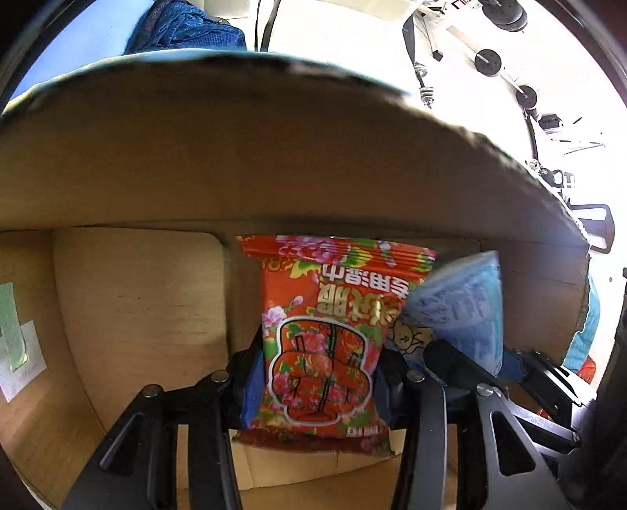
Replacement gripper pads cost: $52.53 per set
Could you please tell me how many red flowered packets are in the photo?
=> One
From the camera, how far is pixel 179,318? Answer in centimetres. Digits only.
=> 11.0
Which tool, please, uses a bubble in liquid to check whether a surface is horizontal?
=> A spirit level
How far does pixel 487,391 lie from the point of view of this shot? Answer in centimetres. Digits only.
=> 6.1
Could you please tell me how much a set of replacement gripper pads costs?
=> $52.53 per set
Kindly provide the distance between the blue packet located at 462,310 and the red flowered snack packet located at 321,345. Answer in centimetres. Digits only.
=> 7.1
what depth is the blue packet located at 462,310 at
Answer in centimetres. Digits only.
=> 9.9
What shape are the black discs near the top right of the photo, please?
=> Round
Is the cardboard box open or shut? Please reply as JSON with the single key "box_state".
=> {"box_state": "open"}
